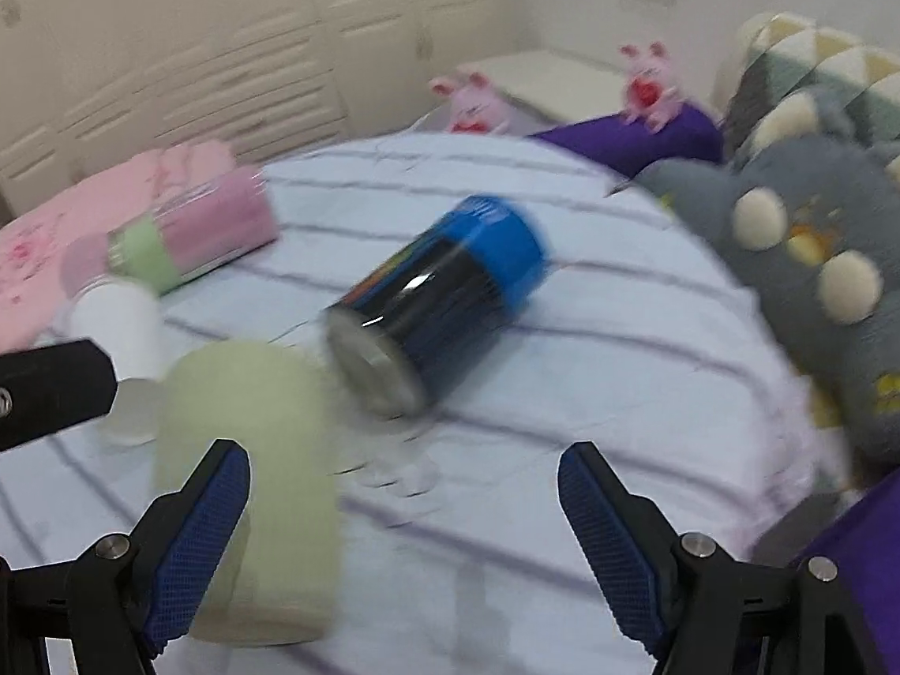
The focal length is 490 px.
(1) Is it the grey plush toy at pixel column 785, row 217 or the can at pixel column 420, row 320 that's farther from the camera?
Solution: The grey plush toy is further away.
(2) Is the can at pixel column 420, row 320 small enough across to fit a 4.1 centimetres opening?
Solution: no
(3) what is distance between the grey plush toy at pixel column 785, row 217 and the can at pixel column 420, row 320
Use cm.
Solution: I'd say 63.2 centimetres.
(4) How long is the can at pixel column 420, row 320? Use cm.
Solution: Maybe 11.8 centimetres.
